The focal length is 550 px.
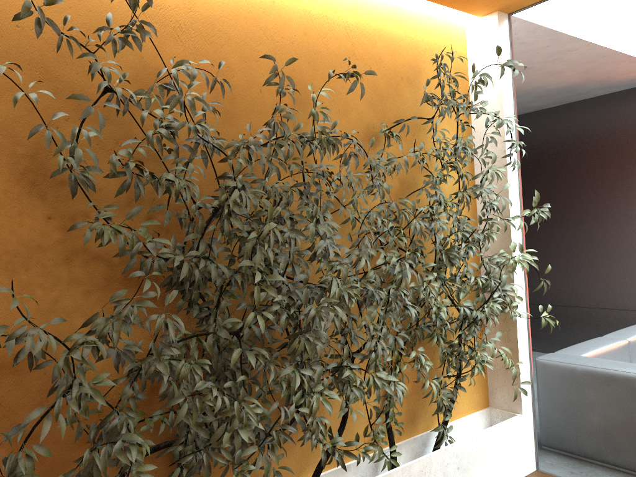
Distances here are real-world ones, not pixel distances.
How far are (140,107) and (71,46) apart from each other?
0.33 m

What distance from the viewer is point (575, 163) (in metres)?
6.42

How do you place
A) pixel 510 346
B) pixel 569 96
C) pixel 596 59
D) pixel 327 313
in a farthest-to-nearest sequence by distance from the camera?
pixel 569 96 → pixel 596 59 → pixel 510 346 → pixel 327 313

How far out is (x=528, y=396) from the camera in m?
3.59

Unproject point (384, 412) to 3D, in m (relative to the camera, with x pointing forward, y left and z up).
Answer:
(2.79, -0.34, -0.88)

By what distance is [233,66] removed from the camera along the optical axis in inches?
103

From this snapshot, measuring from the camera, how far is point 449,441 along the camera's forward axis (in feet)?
10.6

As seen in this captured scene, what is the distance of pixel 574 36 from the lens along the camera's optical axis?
13.5 ft

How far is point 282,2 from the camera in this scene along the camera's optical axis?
281 cm

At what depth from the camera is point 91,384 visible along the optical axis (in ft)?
5.94

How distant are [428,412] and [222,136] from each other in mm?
2065

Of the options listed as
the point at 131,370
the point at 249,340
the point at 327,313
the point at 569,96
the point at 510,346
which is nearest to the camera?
the point at 131,370

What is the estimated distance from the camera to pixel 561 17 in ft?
13.2

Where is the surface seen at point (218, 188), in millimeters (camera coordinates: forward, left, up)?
(2311, 416, 210)

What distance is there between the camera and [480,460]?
326 cm

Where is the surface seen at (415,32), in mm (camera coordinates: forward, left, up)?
(3422, -608, 1279)

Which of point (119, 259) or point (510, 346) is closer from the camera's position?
point (119, 259)

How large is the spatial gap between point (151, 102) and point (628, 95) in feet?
18.1

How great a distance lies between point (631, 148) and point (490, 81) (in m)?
3.24

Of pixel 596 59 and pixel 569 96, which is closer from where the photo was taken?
pixel 596 59

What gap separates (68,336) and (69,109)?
968 mm

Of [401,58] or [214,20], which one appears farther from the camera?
[401,58]

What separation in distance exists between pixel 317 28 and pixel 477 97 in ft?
3.62
